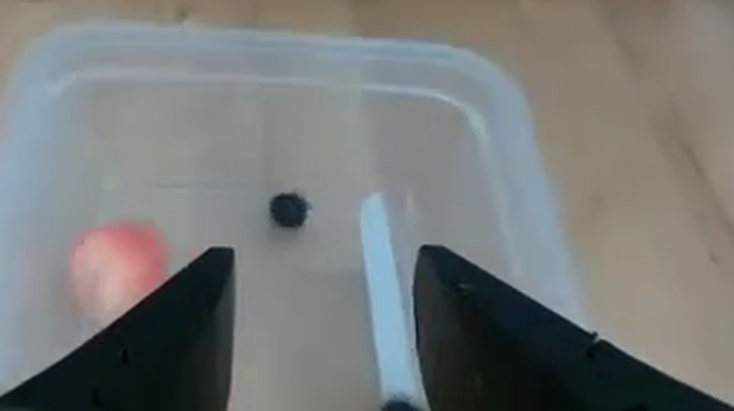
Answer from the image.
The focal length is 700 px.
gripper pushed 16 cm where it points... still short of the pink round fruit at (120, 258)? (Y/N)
N

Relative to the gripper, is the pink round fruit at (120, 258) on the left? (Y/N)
Y

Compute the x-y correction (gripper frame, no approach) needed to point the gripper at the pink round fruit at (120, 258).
5.9 cm left, then 5.8 cm down

